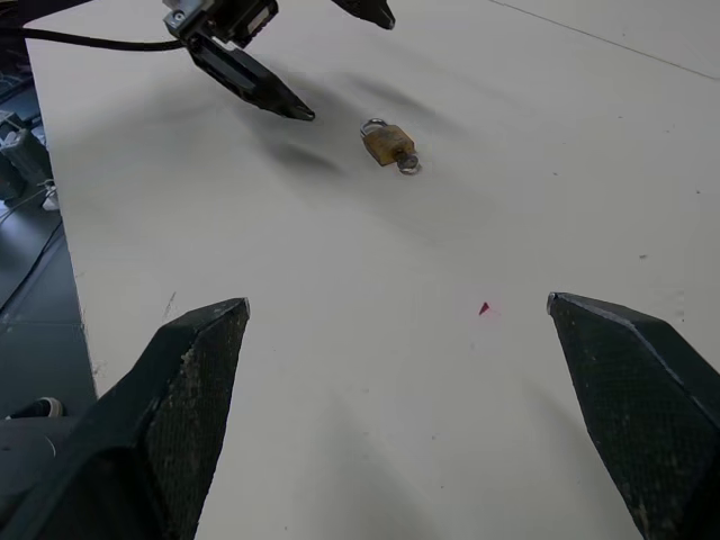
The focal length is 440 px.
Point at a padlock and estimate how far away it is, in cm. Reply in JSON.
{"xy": [388, 144], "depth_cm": 26.1}
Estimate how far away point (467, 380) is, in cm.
16.7
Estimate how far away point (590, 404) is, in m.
0.086
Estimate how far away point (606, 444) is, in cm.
8.0
